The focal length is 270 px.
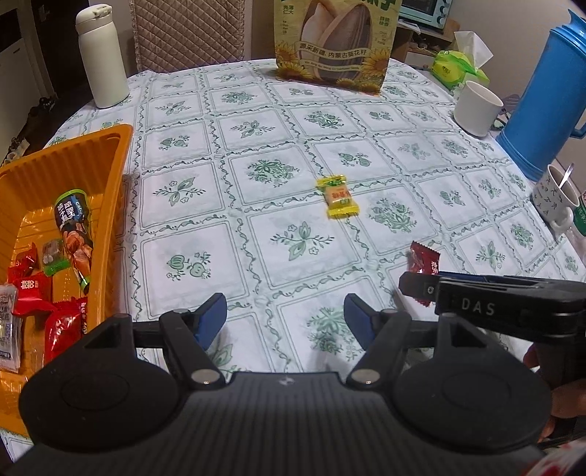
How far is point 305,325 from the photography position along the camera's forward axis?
0.643ft

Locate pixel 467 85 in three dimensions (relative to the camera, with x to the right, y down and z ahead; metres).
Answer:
(0.318, -0.255, 0.348)

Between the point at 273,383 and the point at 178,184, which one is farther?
the point at 178,184

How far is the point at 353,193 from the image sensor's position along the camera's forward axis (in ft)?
0.90

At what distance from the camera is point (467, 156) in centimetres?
34.9

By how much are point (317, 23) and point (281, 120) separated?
174mm

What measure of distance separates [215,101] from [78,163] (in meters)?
0.22

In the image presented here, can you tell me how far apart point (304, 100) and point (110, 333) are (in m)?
0.39

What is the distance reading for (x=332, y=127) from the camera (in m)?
0.34

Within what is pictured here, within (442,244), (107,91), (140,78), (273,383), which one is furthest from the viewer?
(140,78)

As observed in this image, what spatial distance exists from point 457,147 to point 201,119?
39.1 centimetres

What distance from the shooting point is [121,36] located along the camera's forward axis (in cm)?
81.0

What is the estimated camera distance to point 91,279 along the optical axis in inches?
5.30

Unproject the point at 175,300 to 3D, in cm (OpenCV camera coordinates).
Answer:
(-8.6, 5.4, 19.7)

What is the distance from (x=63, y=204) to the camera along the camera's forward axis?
0.21 metres

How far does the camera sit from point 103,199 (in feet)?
0.56

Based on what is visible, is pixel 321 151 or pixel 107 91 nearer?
pixel 321 151

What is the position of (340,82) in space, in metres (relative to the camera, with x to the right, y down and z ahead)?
(0.095, -0.256, 0.414)

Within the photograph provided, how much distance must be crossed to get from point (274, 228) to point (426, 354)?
170 mm

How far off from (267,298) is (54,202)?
27.0 centimetres

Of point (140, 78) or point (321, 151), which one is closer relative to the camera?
point (321, 151)

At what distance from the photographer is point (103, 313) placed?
12.7cm

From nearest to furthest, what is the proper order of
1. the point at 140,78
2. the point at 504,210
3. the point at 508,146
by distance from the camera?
the point at 504,210 < the point at 508,146 < the point at 140,78
